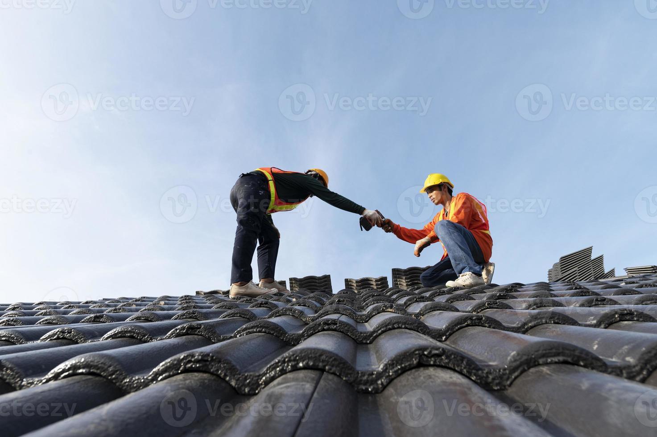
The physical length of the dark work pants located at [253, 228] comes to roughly 0.87 meters.
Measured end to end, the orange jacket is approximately 0.81 meters.
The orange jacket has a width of 0.52 meters.
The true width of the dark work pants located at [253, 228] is 0.32 meters.
